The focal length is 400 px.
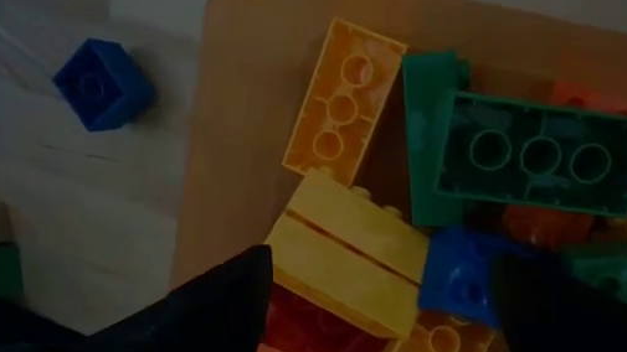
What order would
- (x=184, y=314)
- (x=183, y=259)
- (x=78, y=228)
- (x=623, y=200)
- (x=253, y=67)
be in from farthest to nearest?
(x=78, y=228)
(x=183, y=259)
(x=253, y=67)
(x=623, y=200)
(x=184, y=314)

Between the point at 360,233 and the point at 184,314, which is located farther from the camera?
the point at 360,233

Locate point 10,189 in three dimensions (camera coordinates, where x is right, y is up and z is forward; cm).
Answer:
(-19.0, -0.9, 26.8)

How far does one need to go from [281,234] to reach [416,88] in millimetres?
74

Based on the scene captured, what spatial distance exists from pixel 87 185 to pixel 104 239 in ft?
0.112

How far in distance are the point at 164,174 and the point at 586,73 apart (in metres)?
0.207

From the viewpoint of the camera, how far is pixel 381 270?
0.498 feet

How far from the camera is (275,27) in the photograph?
0.625 feet

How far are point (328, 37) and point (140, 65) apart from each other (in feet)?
0.363

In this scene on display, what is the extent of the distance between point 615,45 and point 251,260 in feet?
0.514

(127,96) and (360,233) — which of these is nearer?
(360,233)

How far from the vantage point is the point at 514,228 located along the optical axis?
0.151 m

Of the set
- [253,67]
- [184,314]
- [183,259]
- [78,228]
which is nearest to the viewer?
[184,314]

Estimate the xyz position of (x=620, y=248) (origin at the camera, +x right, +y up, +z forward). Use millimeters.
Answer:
(103, -24, 126)

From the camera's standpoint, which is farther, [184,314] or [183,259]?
[183,259]

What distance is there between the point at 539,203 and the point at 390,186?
0.070 m

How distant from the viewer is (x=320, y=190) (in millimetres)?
157

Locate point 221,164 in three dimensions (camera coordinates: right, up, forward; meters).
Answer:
(-0.047, 0.006, 0.214)

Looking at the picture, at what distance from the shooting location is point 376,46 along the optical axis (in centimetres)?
16.0

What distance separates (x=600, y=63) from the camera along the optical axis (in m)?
0.149

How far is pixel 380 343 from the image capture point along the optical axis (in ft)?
0.562

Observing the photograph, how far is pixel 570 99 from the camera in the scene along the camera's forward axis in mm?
139

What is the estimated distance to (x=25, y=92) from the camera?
0.813 ft
